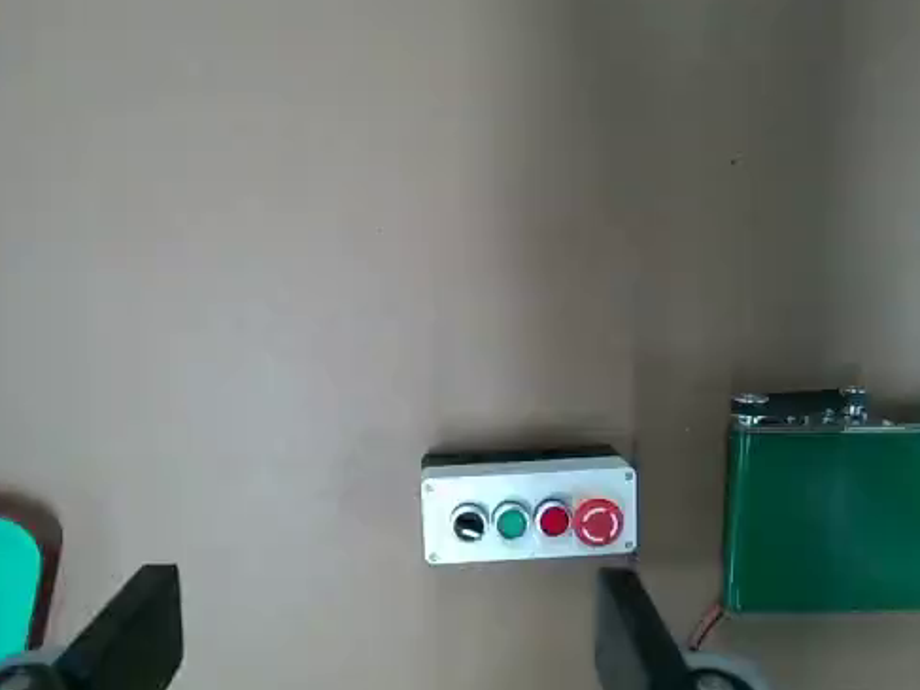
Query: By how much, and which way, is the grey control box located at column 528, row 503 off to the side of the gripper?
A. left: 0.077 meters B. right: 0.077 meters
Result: B
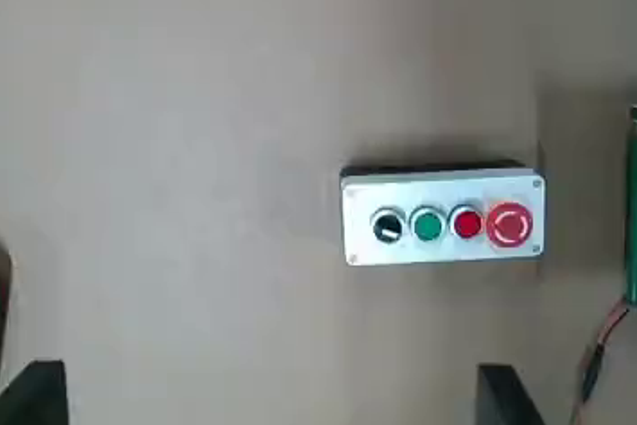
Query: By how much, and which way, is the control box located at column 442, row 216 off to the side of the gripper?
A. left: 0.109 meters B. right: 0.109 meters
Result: B
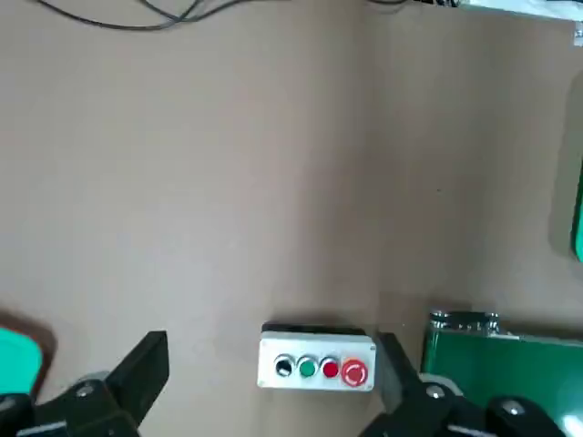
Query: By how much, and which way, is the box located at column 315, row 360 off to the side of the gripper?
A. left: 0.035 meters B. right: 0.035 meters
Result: B
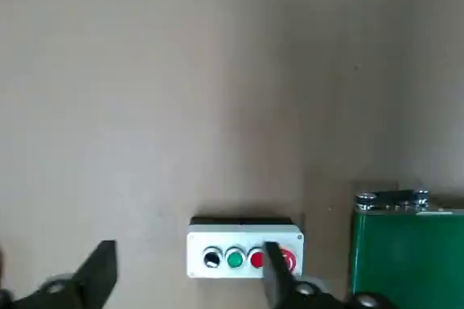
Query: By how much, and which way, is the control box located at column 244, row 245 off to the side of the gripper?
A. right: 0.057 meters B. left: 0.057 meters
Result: A
